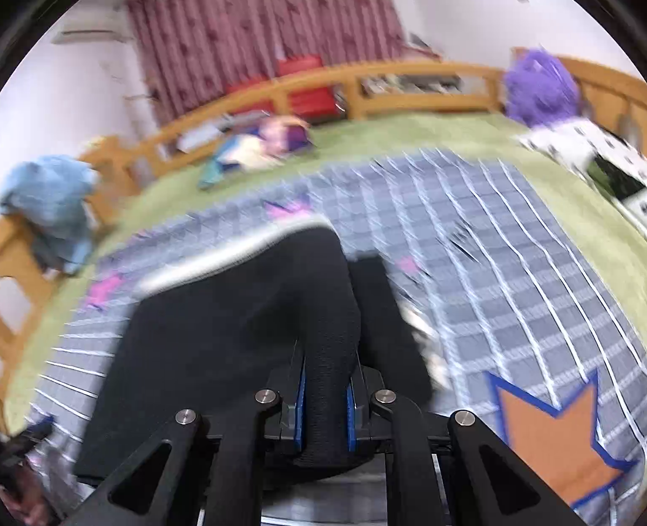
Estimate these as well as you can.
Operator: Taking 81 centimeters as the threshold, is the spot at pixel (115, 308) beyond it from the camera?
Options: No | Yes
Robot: No
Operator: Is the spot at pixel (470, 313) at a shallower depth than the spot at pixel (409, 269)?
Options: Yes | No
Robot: Yes
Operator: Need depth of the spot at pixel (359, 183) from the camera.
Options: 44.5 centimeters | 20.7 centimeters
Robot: 44.5 centimeters
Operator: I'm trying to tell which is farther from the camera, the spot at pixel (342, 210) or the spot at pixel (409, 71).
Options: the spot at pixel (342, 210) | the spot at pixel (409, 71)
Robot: the spot at pixel (409, 71)
